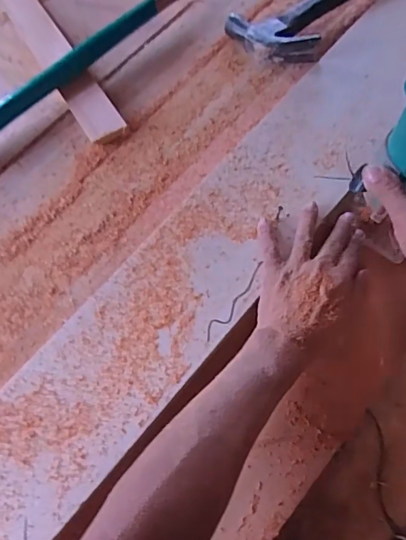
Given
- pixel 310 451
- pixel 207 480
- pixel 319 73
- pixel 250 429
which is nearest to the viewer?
pixel 207 480

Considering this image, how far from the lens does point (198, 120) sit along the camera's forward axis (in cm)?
58.9

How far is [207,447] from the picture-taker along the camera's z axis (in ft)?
1.045

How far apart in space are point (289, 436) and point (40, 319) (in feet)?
0.943

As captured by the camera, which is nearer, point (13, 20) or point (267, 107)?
point (267, 107)

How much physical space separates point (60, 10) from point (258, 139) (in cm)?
37.5

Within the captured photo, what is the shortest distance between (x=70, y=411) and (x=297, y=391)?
22.1 cm

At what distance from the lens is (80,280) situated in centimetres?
49.7

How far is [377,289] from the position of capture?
18.36 inches

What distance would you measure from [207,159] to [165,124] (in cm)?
7.6

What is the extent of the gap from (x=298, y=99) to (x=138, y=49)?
9.48 inches

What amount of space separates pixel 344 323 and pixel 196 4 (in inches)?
20.59

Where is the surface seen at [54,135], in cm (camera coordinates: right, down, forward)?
(-19.2, -17.3, 59.2)

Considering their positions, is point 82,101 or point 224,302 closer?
point 224,302

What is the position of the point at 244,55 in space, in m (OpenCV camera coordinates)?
(0.055, -0.285, 0.629)

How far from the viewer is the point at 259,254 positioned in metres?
0.478

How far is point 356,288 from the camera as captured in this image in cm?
44.3

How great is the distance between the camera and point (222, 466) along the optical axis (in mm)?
321

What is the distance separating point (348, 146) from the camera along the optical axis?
53.4 centimetres

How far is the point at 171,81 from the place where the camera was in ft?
2.028

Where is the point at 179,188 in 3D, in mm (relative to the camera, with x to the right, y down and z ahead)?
(-28, -96, 546)

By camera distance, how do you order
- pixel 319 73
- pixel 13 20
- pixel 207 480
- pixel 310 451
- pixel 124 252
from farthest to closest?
pixel 13 20 > pixel 319 73 > pixel 124 252 > pixel 310 451 > pixel 207 480

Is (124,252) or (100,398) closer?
(100,398)
